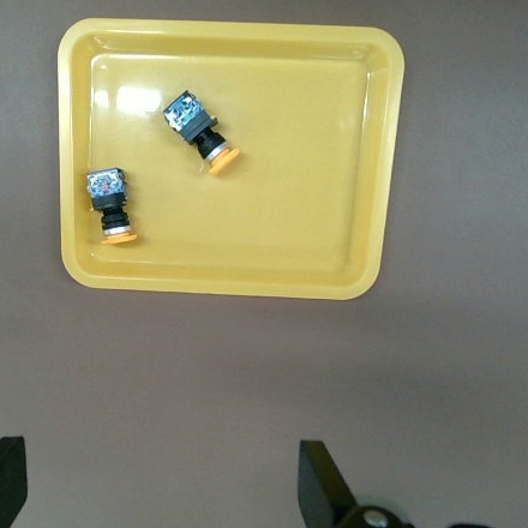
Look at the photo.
How far do I need to slide sideways to line up with the yellow tray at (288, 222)? Give it in centimetres.
Right 11.3 cm.

I want to know how far the yellow tray is from the camera. Give it in centimetres.
50.4 cm.

